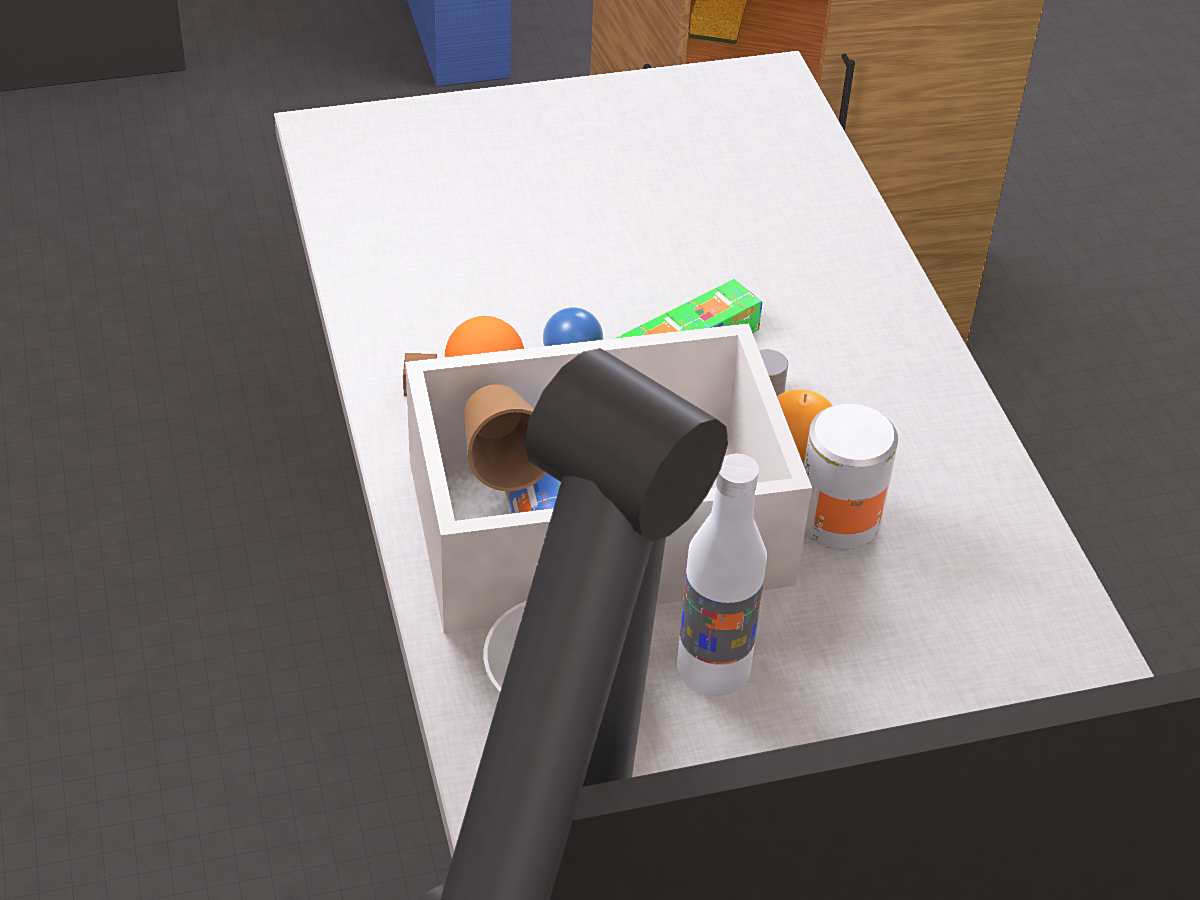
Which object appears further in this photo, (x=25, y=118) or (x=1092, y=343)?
(x=25, y=118)

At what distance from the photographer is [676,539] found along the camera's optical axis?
5.312 feet

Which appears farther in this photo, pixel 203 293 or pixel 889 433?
pixel 203 293

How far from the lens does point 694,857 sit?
3.721 ft

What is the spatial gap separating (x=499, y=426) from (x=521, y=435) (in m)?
0.022

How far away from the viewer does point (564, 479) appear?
3.359 feet

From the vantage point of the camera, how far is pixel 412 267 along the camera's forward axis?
77.39 inches

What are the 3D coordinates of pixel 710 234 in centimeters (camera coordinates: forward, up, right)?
(201.9, 21.7, 11.1)

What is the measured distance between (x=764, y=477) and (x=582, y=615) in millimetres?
715

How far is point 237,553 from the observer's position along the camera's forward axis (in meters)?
2.898

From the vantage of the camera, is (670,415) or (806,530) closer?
(670,415)

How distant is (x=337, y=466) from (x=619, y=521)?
81.16 inches

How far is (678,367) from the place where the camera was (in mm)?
1747

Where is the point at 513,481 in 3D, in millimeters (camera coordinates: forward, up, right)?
(1658, -26, -72)

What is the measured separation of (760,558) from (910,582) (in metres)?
0.235

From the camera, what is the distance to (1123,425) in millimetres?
3156

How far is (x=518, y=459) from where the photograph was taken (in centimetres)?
168.2

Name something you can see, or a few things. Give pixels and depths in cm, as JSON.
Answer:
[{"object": "cup", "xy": [499, 438], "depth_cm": 171.2}, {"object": "bottle", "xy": [723, 586], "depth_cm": 151.3}]
